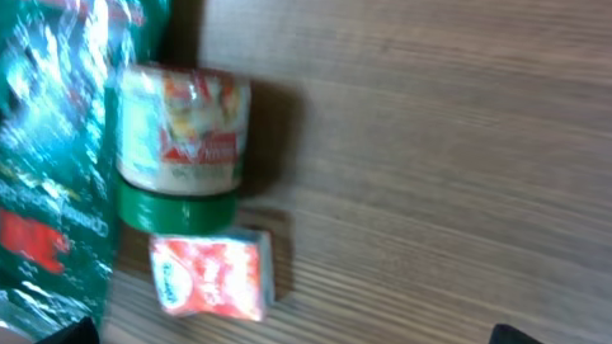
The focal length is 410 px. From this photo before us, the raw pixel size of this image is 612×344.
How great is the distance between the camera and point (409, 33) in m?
0.21

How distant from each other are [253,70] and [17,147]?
0.538ft

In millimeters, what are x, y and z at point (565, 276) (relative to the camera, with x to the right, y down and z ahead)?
(130, 52, 206)

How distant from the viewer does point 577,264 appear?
0.668 feet

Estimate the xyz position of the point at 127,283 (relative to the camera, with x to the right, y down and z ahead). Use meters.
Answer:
(-0.143, 0.089, 0.319)

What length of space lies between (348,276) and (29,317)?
0.738 ft

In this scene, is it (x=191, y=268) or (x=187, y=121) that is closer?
(x=187, y=121)

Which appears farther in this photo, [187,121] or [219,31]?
[219,31]

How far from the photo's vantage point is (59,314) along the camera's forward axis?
0.27 m

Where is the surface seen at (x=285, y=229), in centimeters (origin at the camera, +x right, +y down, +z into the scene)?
(-1.3, 3.6, 25.8)

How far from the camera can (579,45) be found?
18.7 cm

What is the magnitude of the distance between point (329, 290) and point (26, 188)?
21.0 centimetres

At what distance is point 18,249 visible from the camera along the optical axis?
273mm

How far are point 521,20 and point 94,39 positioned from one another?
22.6 cm

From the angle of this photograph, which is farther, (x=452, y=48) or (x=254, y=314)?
(x=254, y=314)

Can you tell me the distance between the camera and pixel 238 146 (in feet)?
0.72

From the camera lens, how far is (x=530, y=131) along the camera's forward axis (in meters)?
0.20

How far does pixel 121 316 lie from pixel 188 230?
17.3 cm

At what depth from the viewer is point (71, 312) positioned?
26.4cm

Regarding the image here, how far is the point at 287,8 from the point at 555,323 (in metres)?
0.22

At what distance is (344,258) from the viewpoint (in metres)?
0.25
